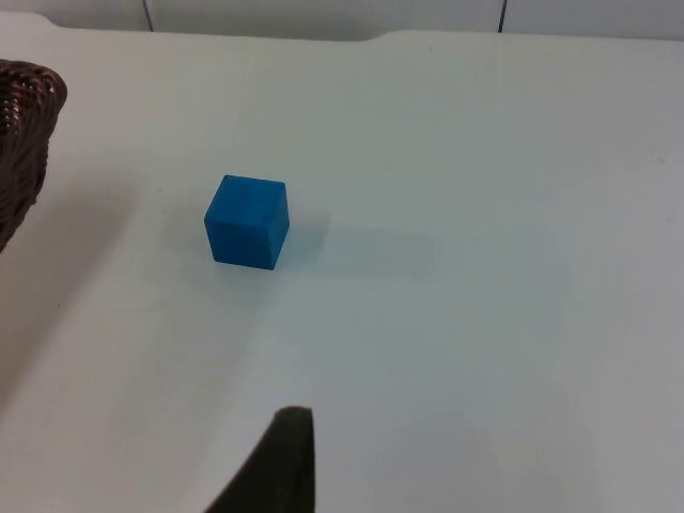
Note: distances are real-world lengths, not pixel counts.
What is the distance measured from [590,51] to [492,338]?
15.81 inches

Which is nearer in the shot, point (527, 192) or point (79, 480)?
point (79, 480)

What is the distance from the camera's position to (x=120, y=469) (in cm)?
40.4

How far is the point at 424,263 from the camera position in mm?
508

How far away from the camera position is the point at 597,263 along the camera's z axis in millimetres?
504

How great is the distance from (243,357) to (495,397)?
173mm

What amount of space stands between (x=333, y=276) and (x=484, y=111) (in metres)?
0.253

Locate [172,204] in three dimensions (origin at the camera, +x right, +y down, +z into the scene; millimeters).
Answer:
(-143, -60, 556)

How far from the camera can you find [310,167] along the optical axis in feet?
1.920

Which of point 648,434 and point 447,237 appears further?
point 447,237

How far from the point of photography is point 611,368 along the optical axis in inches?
17.42

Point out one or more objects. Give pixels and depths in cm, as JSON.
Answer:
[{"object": "cube", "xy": [247, 223], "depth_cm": 47.4}, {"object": "basket", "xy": [24, 128], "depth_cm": 37.9}]

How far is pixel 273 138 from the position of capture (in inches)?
24.13

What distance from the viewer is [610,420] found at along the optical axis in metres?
0.417

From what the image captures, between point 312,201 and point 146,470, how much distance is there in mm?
257

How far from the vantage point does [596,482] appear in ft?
1.283

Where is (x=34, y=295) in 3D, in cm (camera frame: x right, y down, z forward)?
(-23.0, 1.5, 49.4)

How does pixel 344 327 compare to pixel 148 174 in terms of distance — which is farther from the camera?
pixel 148 174
